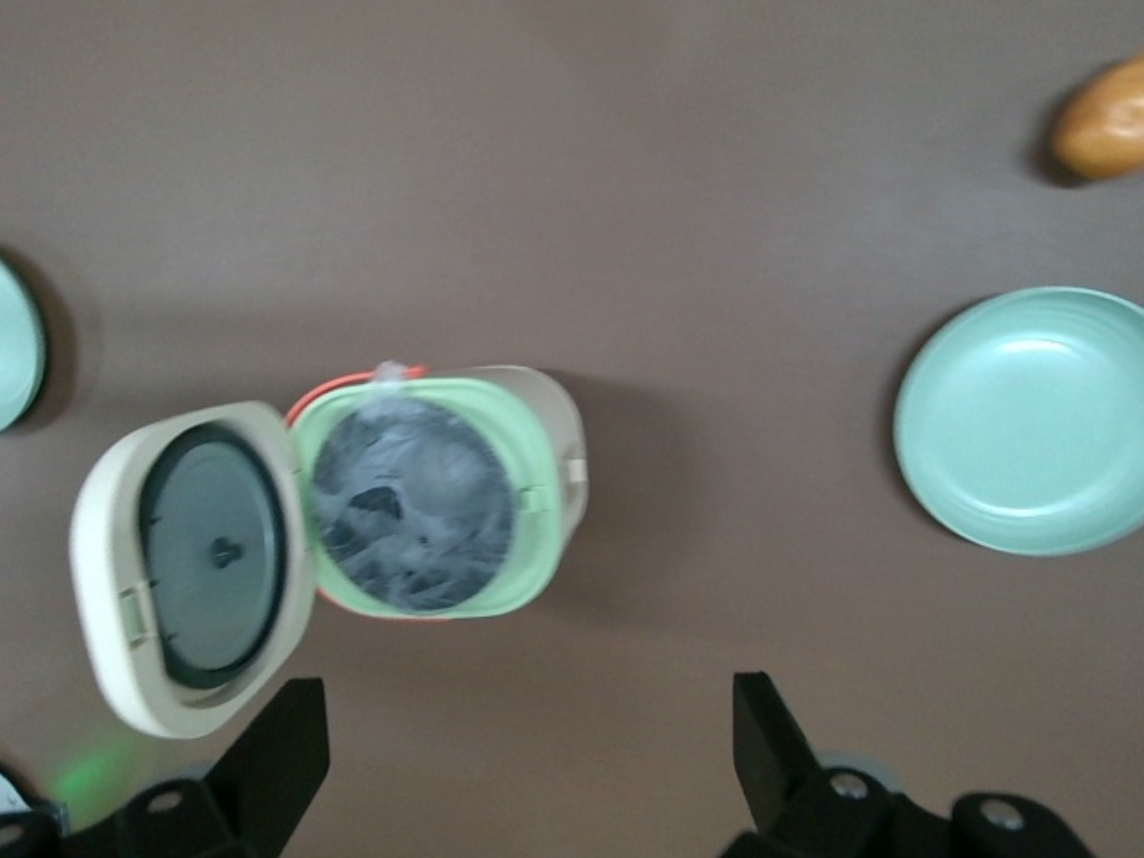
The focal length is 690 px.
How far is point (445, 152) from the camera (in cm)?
57.2
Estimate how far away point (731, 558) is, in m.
0.586
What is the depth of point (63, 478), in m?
0.706
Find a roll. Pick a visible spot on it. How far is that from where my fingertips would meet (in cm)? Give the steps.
Where the fingertips would meet: pixel (536, 667), depth ~ 15.5 cm
Roll: pixel (1105, 117), depth ~ 43.7 cm
Forward = object depth - fingertip depth = 43.7 - 15.5 = 28.2 cm
Right of the fingertips ~ 34.6 cm
Down from the fingertips ~ -25.4 cm
Distance = sqrt(forward**2 + right**2 + down**2) = sqrt(28.2**2 + 34.6**2 + (-25.4)**2) = 51.4 cm
